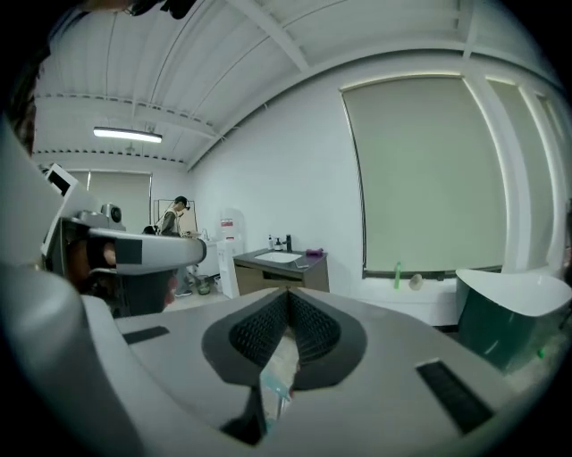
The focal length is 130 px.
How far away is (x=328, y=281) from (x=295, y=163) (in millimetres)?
1294

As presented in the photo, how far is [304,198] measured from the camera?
4.513 ft

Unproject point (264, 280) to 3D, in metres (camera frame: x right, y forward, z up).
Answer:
(-0.168, 1.028, -0.445)

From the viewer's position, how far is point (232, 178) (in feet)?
6.954

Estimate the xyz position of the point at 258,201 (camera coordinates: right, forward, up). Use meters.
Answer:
(-0.366, 1.773, 0.324)

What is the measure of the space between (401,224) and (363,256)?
1.568 feet

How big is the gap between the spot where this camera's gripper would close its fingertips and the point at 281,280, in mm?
923

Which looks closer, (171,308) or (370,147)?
(370,147)

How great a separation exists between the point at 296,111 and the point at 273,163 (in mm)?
717

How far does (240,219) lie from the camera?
201.4 cm

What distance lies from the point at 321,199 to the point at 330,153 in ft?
1.494

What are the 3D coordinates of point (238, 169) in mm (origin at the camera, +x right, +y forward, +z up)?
(-771, 2018, 909)

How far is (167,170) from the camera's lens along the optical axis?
2.916 meters

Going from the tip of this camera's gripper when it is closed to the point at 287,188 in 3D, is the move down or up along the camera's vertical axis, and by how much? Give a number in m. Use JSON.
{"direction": "up", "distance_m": 0.467}

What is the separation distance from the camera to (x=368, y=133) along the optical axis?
1076 mm

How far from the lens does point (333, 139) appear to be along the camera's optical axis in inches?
44.94

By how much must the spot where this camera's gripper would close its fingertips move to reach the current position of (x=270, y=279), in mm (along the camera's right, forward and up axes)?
(-116, 905, -376)

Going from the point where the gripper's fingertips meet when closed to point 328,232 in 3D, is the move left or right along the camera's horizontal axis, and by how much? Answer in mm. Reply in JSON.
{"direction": "right", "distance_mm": 411}

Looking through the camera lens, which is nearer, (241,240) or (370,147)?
(370,147)

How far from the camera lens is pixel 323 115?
1168 millimetres

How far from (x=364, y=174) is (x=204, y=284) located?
279.9cm

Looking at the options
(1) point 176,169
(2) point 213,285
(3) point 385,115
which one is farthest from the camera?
(1) point 176,169

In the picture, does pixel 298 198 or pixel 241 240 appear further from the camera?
pixel 241 240

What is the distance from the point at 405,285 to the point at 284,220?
4.631 feet

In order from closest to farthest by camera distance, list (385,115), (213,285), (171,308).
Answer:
(385,115), (171,308), (213,285)

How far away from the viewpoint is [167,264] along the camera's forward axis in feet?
0.290

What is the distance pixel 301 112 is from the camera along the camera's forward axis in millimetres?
1300
